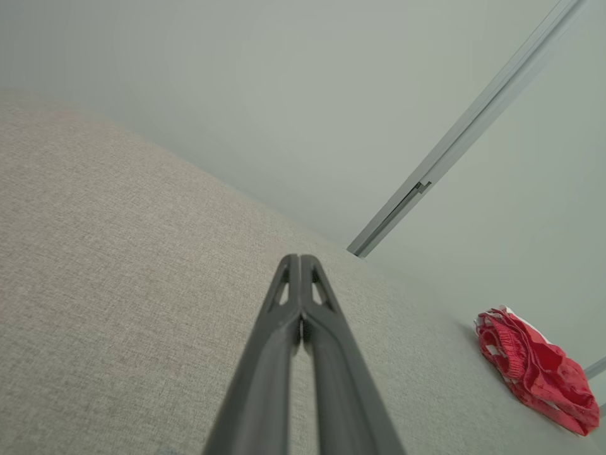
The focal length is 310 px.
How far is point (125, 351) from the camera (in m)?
0.180
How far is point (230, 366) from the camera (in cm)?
21.0
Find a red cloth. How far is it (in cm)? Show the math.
Pixel: (546, 381)
Endpoints: (516, 396), (558, 347)
Size in pixels = sqrt((558 - 516)^2 + (396 - 347)^2) = 65 px
Real size: about 8.8 cm
Depth = focal length * real size / size in pixels = 310 * 8.8 / 65 = 42.0 cm
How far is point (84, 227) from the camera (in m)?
0.232
